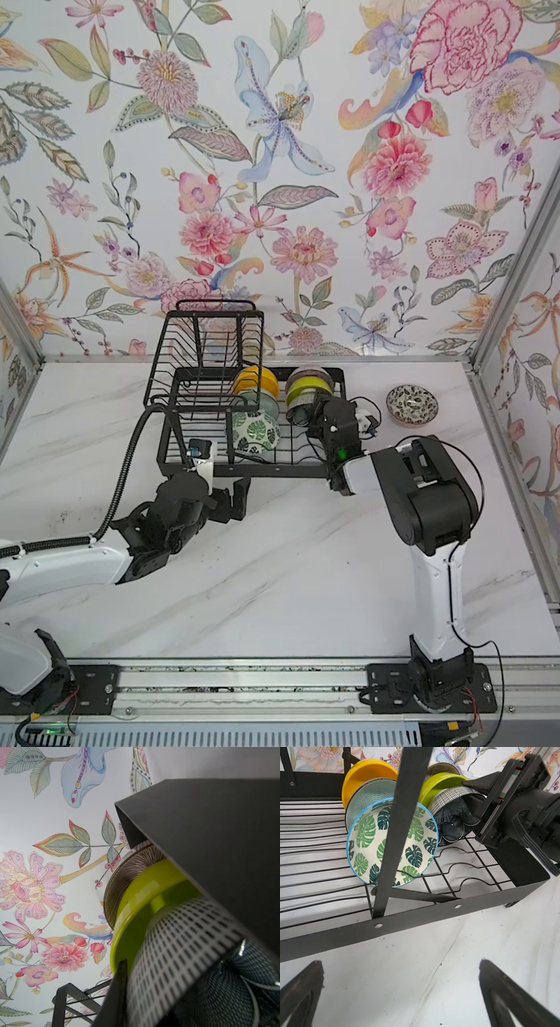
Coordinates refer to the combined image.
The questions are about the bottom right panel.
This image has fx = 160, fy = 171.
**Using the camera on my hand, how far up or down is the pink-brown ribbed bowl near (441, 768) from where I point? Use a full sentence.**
In the gripper's frame, the pink-brown ribbed bowl near (441, 768) sits relative to its pointing line, up or down, at 123 mm up.

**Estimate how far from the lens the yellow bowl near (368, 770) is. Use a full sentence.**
Relative to the camera, the yellow bowl near (368, 770) sits at a depth of 250 mm.

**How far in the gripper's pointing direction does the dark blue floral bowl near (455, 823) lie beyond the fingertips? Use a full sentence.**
For the fingertips to be even with the dark blue floral bowl near (455, 823), the arm must advance 281 mm.

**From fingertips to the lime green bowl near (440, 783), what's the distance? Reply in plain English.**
Straight-line range from the fingertips to the lime green bowl near (440, 783): 273 mm.

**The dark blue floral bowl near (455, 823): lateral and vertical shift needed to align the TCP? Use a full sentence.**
The in-plane displacement between the gripper axis and the dark blue floral bowl near (455, 823) amounts to 114 mm right and 34 mm up.

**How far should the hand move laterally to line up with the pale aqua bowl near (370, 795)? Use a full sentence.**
The off-center distance of the pale aqua bowl near (370, 795) from the gripper centerline is 39 mm left.

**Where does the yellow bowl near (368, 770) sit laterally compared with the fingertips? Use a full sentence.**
The lateral offset of the yellow bowl near (368, 770) from the gripper fingertips is 48 mm left.

